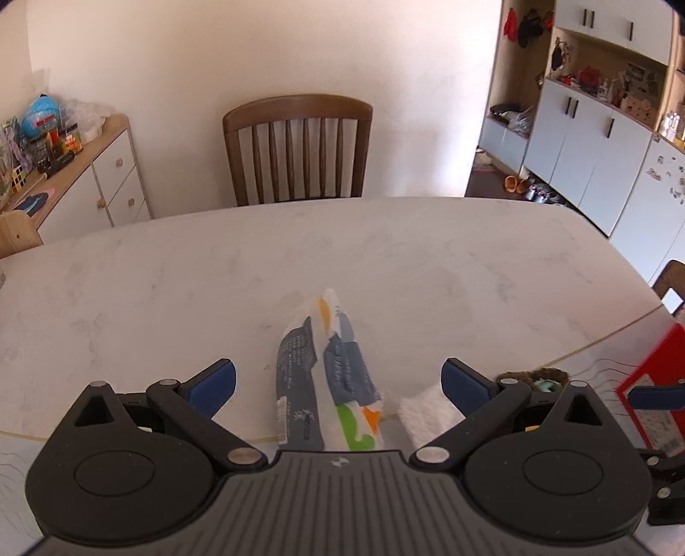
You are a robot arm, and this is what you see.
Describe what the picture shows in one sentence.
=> A black gripper with blue fingertip pads reaches over a pale marbled table holding a colorful printed packet and a few other items, with a wooden chair and white cabinets in the background.
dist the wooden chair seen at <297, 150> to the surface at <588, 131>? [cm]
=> 195.4
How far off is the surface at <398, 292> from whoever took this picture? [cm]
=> 31.5
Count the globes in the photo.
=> There is one globe.
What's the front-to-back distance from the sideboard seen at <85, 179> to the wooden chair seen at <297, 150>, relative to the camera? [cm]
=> 43.0
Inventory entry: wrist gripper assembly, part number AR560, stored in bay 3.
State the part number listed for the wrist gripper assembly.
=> The part number is AR560.
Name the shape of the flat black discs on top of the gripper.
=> They are round.
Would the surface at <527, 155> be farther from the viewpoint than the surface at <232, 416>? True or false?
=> true
